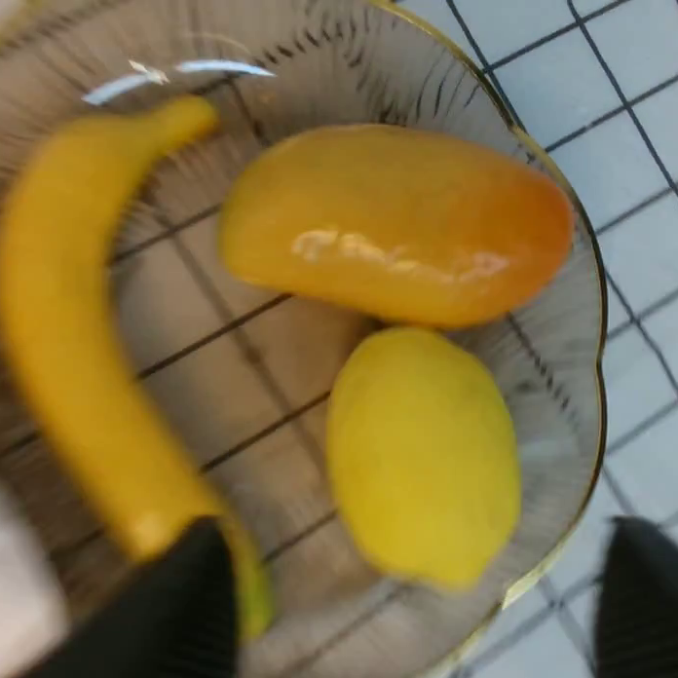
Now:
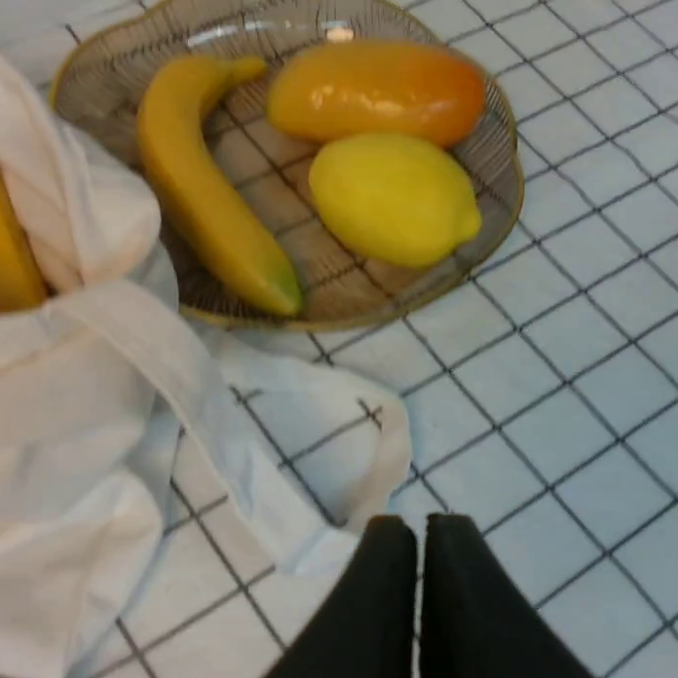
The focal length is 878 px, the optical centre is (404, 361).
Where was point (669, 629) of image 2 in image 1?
out of view
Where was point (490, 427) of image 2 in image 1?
out of view
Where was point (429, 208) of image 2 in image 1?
[469, 528]
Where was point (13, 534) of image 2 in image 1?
out of view
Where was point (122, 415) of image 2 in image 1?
out of view
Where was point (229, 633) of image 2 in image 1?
out of view
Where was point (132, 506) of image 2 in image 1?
out of view
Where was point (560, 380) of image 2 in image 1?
out of view
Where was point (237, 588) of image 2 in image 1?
out of view
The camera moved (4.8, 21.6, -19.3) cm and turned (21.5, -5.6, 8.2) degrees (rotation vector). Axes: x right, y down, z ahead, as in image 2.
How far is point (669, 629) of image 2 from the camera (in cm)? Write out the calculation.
Match in image 1: out of view, so can't triangulate
Estimated depth ≈ 39.0 cm
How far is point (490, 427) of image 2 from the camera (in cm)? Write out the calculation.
Match in image 1: out of view, so can't triangulate
Estimated depth ≈ 43.3 cm
